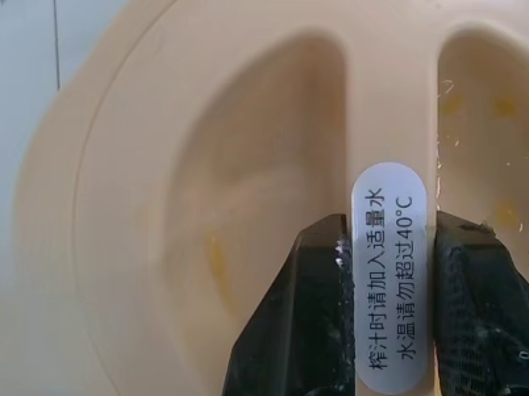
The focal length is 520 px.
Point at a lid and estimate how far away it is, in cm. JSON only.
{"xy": [433, 29], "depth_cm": 10.1}
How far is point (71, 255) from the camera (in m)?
0.10
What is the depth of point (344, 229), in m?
0.09
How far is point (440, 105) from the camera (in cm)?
11.5
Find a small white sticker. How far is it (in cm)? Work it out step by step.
Pixel: (388, 194)
Endpoints: (388, 162), (391, 394)
Size in the image = sqrt((391 - 388)**2 + (394 - 162)**2) = 232 px
Real size ~ 4.0 cm
Distance from the camera = focal length * real size / size in the image = 520 * 4.0 / 232 = 9.0 cm
